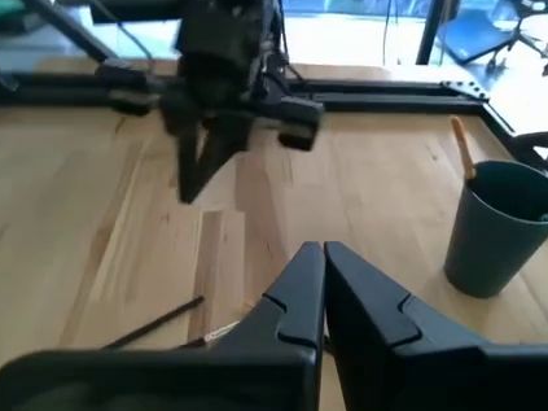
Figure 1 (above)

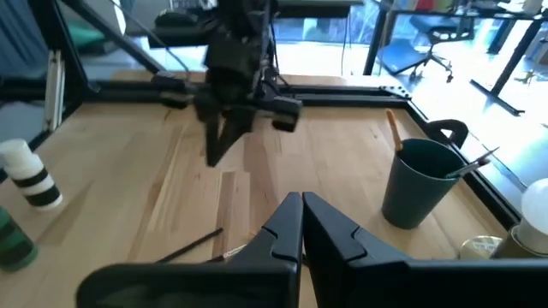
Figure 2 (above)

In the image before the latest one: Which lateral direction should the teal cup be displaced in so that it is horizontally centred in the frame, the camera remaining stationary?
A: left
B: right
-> A
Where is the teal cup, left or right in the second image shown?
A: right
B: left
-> A
